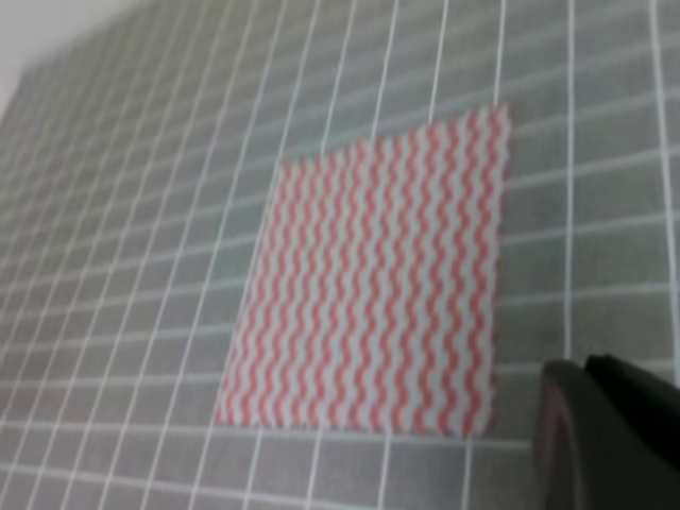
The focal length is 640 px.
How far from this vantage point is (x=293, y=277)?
44.0cm

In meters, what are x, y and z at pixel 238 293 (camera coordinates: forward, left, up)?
(0.468, 0.065, -0.014)

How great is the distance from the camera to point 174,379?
0.47 m

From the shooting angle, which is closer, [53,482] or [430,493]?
[430,493]

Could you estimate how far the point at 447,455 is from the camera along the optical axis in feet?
1.06

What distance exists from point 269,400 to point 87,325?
9.50 inches

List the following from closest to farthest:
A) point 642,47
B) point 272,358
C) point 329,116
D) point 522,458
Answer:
1. point 522,458
2. point 642,47
3. point 272,358
4. point 329,116

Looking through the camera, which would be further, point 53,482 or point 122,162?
point 122,162

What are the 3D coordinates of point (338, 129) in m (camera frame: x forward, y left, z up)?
(0.473, -0.007, 0.106)

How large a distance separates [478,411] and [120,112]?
0.55 meters

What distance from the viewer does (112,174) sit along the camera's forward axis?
0.66 metres

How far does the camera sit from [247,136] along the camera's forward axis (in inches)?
21.36

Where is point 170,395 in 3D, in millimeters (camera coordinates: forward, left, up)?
(468, 114, -88)

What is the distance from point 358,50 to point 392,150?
11.4 centimetres

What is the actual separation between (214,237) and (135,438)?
162 millimetres

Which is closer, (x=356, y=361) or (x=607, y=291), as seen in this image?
(x=607, y=291)

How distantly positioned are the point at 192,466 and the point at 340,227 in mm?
185

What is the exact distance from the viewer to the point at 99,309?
1.876 ft

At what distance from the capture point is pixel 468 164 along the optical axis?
1.276 feet

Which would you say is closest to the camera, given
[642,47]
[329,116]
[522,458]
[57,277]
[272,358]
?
[522,458]

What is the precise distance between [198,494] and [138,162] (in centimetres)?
35.3

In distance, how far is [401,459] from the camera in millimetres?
338

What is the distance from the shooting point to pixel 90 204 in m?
0.66
